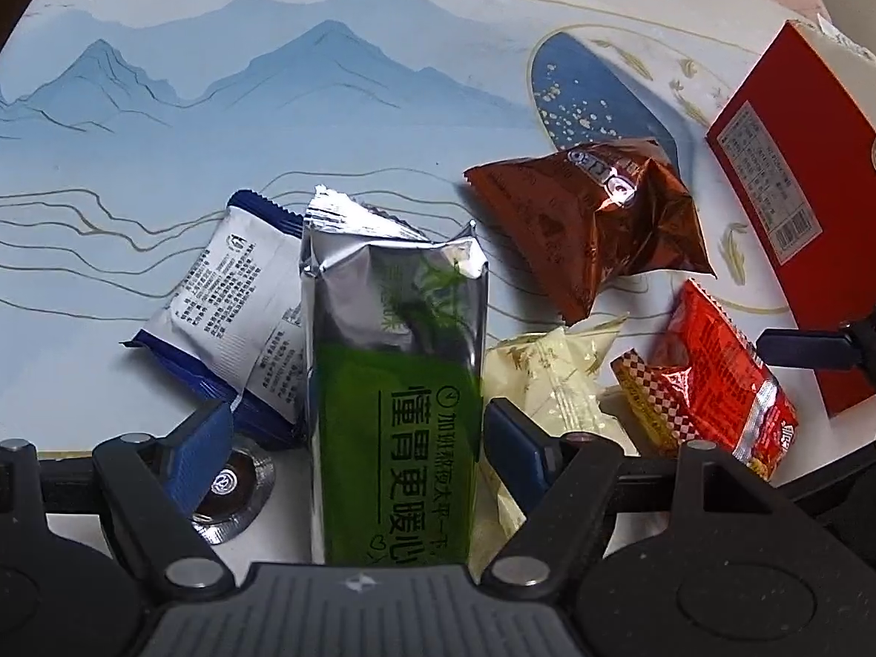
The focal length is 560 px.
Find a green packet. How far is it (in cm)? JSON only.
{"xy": [395, 302], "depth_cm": 12.8}
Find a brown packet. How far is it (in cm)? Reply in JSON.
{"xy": [597, 212], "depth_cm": 19.4}
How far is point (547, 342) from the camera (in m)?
0.170
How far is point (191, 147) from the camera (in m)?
0.239
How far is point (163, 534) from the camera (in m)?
0.067
